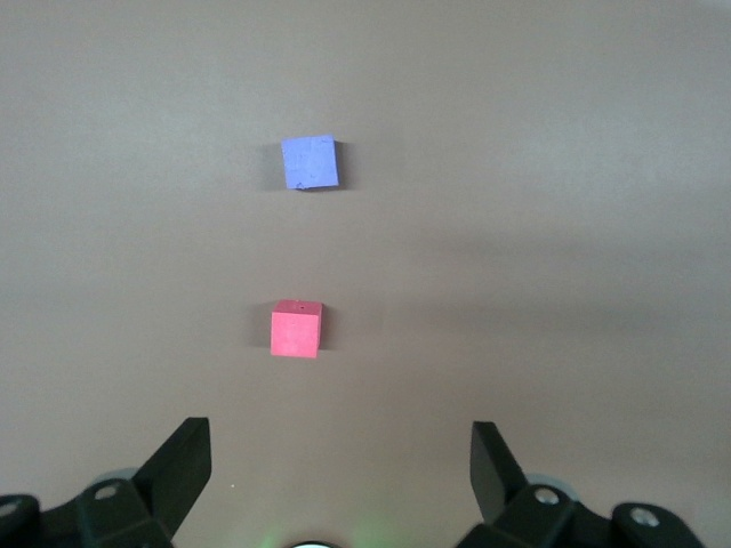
What does the pinkish-red cube at column 296, row 330 measure across? Answer: 6.4 centimeters
Say the depth of the purple-blue cube at column 310, row 162. Answer: 53.0 centimeters
How far is the purple-blue cube at column 310, row 162 to the pinkish-red cube at column 296, row 330? Answer: 21.1 centimeters
